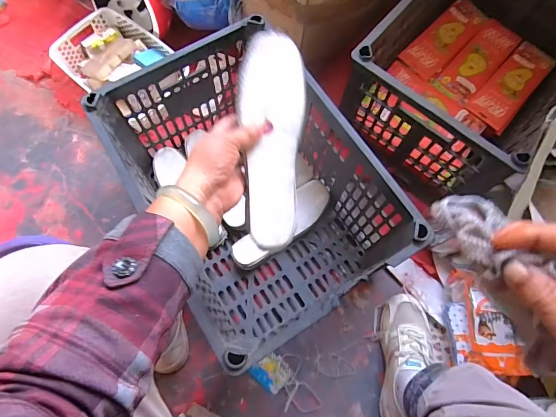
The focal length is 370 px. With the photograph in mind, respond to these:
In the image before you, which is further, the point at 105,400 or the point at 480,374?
the point at 480,374

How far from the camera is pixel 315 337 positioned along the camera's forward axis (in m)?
0.76

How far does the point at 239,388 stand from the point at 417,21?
844 mm

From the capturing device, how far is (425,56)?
0.87 metres

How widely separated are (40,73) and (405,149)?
2.979ft

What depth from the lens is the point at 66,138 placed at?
880 millimetres

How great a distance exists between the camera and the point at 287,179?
42.6 centimetres

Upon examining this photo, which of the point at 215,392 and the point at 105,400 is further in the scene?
the point at 215,392

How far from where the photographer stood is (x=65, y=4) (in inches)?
40.92

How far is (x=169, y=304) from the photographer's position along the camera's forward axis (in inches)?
12.41

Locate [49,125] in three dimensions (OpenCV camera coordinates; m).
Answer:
(-0.552, -0.200, 0.891)

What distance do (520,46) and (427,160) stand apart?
42.9cm

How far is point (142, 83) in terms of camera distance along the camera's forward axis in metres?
0.63

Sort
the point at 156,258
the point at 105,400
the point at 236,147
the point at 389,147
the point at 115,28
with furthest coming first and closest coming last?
1. the point at 115,28
2. the point at 389,147
3. the point at 236,147
4. the point at 156,258
5. the point at 105,400

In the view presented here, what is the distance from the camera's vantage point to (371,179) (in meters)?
0.61

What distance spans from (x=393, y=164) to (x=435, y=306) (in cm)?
31.4

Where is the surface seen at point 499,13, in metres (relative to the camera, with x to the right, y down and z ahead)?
(0.532, -0.469, 0.891)

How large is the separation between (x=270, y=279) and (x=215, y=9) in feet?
2.00

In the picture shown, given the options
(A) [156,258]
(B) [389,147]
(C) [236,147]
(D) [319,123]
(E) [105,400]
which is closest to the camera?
(E) [105,400]

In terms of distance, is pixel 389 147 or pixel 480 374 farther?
pixel 389 147

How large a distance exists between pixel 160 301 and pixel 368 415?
58.5 cm

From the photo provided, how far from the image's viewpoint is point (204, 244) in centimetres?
35.8

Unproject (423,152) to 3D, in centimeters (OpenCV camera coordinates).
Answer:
(28.7, -11.1, 73.9)
